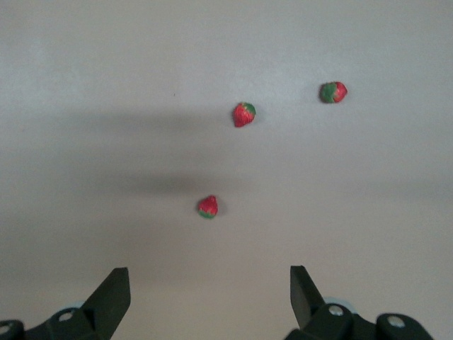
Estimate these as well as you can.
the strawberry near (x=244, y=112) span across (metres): 0.032
